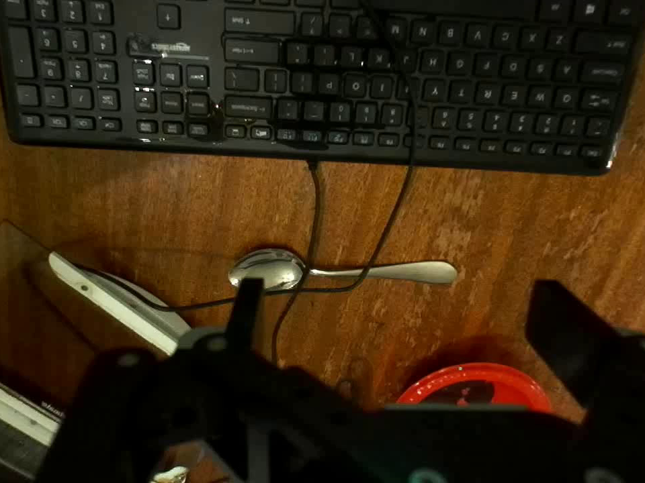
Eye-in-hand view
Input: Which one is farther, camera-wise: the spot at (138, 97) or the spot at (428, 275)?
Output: The spot at (428, 275).
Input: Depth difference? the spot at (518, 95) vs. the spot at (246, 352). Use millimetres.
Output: 240 mm.
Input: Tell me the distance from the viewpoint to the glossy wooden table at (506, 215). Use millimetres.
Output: 419 mm.
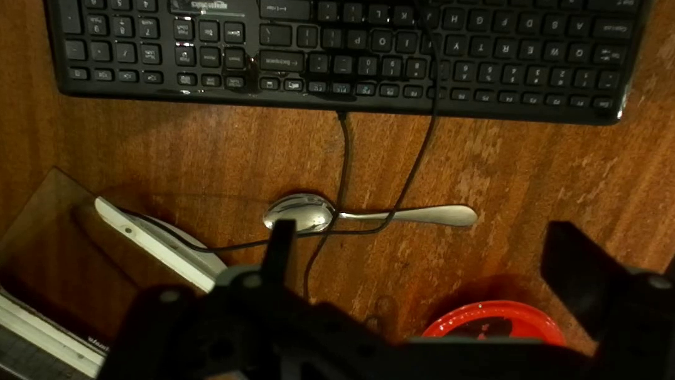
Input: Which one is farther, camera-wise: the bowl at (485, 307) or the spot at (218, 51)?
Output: The bowl at (485, 307).
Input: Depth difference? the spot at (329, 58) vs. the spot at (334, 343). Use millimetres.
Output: 259 mm.
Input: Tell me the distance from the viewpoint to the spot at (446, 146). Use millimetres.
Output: 406 mm.
